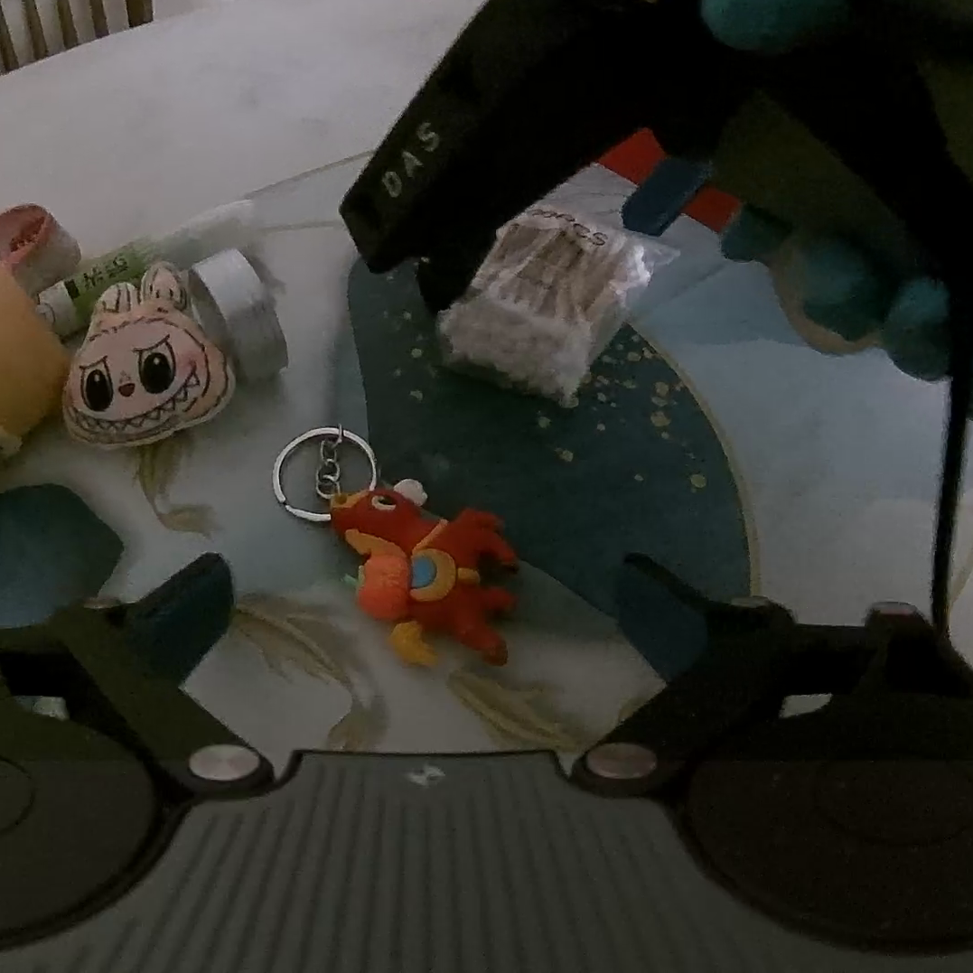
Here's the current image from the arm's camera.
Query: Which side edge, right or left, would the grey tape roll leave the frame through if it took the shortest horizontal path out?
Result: Left
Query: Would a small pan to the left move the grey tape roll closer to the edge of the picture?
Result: No
